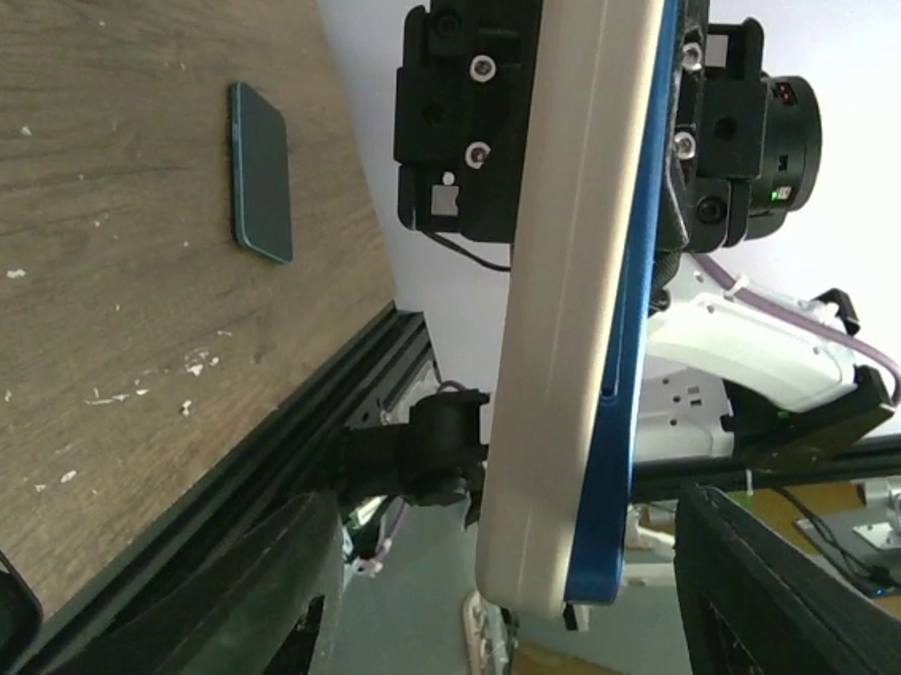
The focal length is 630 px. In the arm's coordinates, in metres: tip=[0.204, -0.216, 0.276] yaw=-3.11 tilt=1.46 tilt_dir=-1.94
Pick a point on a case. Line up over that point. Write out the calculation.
Case: pixel (570, 230)
Where the gripper would land: (508, 525)
Offset right in the image ≈ -0.033 m, ignoring height (the point only appears right of the landing spot because of the viewpoint)
Offset up in the image ≈ 0.026 m
Image right, in the arm's axes = (cos(yaw), sin(yaw)) = (cos(-3.11), sin(-3.11)) = (-1.000, -0.032)
Image up, in the arm's axes = (-sin(yaw), cos(yaw)) = (0.032, -1.000)
Move = offset right × image right + offset up × image up = -0.033 × (-1.000, -0.032) + 0.026 × (0.032, -1.000) = (0.034, -0.025) m
New position = tip + move = (0.204, -0.216) + (0.034, -0.025) = (0.238, -0.241) m
Length of the move = √(0.034² + (-0.025)²) = 0.042 m
Lined up before the move (within 0.02 m)? 0.042 ≥ 0.02, so no
